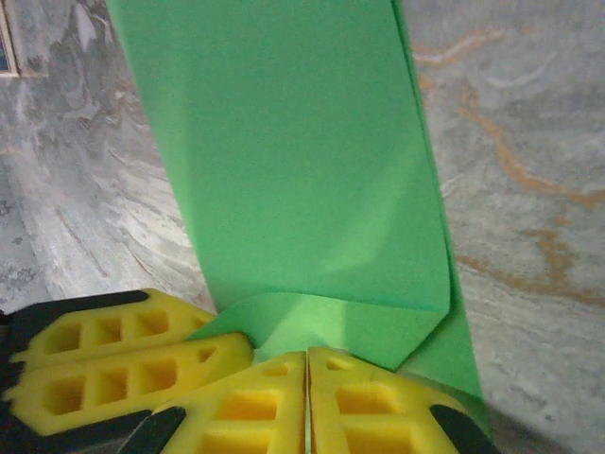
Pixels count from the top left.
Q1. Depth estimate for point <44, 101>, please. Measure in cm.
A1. Roughly 25 centimetres from the viewpoint.

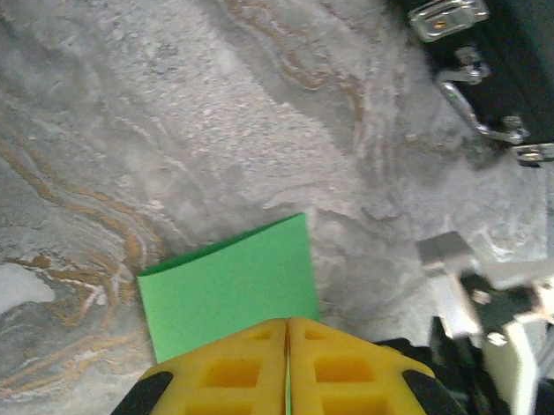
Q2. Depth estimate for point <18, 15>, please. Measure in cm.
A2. Roughly 12 centimetres from the viewpoint.

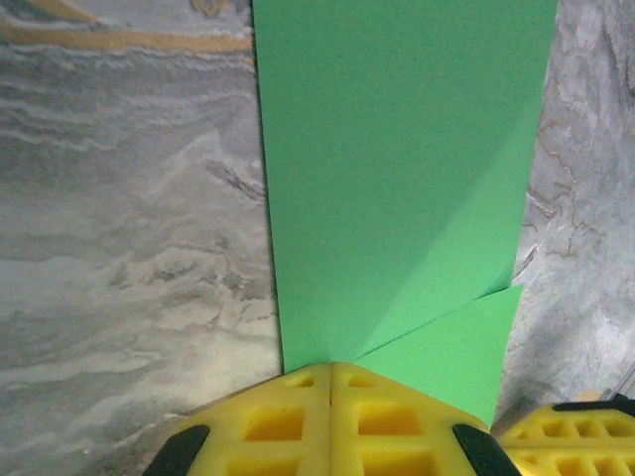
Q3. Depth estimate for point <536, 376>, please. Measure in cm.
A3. Roughly 21 centimetres from the viewpoint.

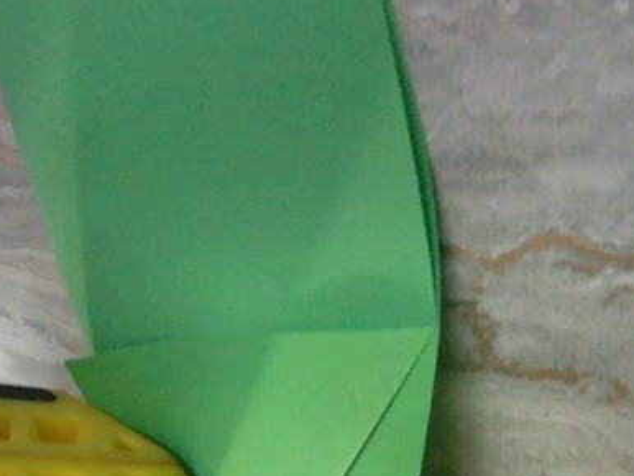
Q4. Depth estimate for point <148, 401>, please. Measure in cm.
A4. Roughly 13 centimetres from the viewpoint.

